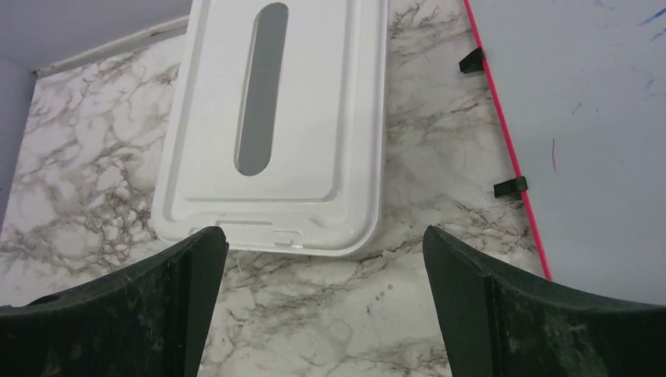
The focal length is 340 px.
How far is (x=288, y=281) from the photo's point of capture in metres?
0.416

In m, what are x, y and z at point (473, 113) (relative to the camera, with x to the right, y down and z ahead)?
(0.159, -0.088, 0.388)

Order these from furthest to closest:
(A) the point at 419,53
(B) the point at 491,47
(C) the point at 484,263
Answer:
(A) the point at 419,53 > (B) the point at 491,47 > (C) the point at 484,263

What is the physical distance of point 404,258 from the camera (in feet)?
1.237

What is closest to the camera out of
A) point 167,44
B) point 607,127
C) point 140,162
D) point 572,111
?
point 607,127

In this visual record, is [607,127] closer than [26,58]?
Yes

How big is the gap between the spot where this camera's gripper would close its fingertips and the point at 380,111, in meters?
0.146

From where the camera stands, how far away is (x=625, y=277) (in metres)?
0.248

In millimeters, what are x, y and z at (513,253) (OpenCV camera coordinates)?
(180, 63, 342)

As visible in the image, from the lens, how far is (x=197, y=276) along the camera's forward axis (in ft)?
0.389

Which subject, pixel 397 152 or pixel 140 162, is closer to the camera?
pixel 397 152

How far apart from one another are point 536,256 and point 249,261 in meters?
0.329

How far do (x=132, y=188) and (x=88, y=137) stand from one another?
0.551 ft

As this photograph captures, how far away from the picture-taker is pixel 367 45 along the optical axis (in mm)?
273

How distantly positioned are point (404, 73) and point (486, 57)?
0.099 metres

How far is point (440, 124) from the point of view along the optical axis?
39.8cm

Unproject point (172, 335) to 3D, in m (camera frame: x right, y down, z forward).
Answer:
(-0.048, 0.043, 0.100)

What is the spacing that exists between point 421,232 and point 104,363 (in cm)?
33.8

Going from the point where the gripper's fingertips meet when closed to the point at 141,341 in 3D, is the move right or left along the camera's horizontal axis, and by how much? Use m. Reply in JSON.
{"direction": "left", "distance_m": 0.043}

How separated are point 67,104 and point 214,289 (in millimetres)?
737

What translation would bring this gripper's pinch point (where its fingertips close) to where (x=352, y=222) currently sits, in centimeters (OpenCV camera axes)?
(1.8, 0.4, 9.5)

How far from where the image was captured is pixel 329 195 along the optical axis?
255 mm

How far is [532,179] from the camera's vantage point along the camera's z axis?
31.6 cm

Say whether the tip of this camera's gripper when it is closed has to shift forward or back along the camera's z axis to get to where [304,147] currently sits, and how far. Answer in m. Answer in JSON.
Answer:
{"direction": "forward", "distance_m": 0.122}

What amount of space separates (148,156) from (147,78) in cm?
15.3

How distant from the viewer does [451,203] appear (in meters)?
0.373

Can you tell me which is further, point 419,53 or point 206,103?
point 419,53
